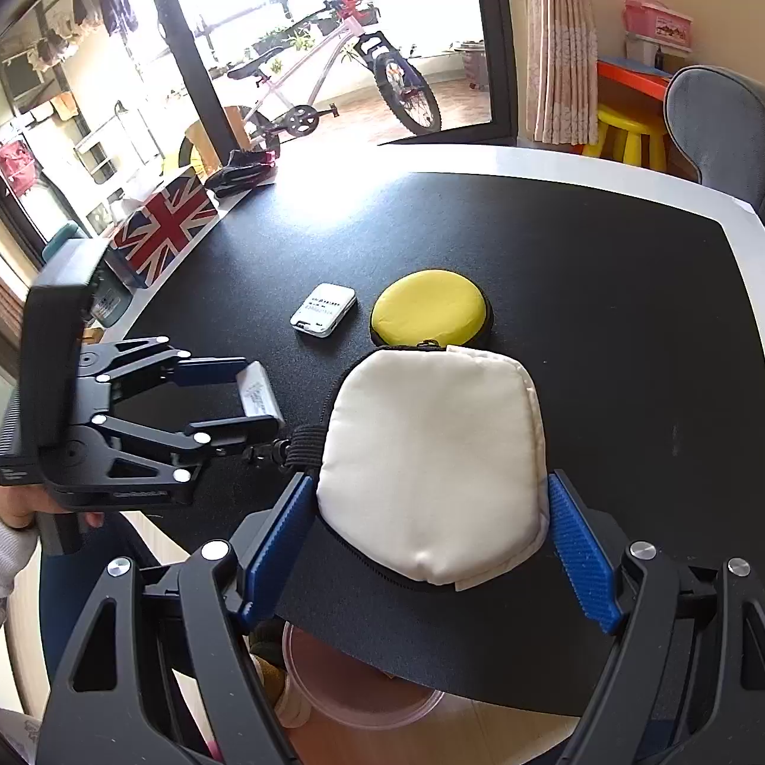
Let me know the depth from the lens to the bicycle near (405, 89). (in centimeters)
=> Depth: 121.1 cm.
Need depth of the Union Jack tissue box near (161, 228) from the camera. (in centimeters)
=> Its depth is about 36.5 cm.
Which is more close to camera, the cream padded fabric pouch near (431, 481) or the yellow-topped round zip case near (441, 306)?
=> I'd say the cream padded fabric pouch.
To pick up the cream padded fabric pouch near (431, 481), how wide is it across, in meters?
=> roughly 0.072 m
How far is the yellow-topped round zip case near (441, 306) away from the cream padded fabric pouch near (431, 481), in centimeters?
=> Estimated: 13.7 cm.
